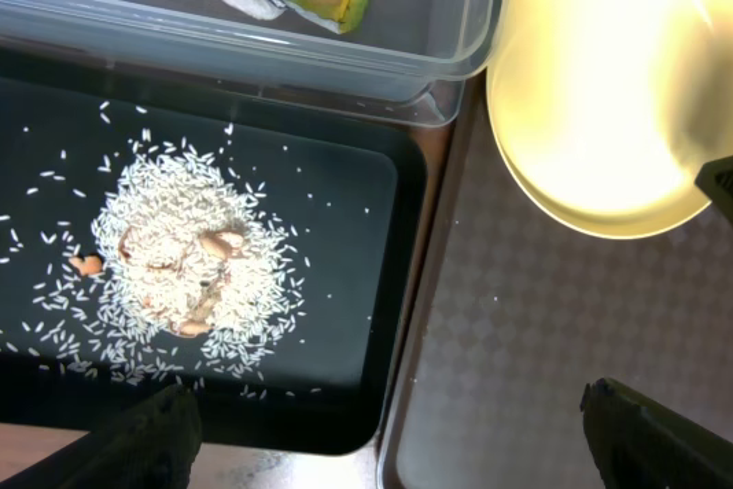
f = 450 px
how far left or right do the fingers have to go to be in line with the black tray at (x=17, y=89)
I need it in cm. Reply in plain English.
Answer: 20.6 cm to the left to line up with the black tray at (x=17, y=89).
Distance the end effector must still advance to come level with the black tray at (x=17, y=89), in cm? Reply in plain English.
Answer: Something like 18.8 cm.
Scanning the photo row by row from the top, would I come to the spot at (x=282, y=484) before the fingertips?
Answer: No.
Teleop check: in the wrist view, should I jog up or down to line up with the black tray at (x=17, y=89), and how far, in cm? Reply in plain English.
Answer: The black tray at (x=17, y=89) is 4.3 cm up.
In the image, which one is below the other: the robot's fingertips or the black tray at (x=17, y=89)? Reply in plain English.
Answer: In the image, the robot's fingertips are below the black tray at (x=17, y=89).
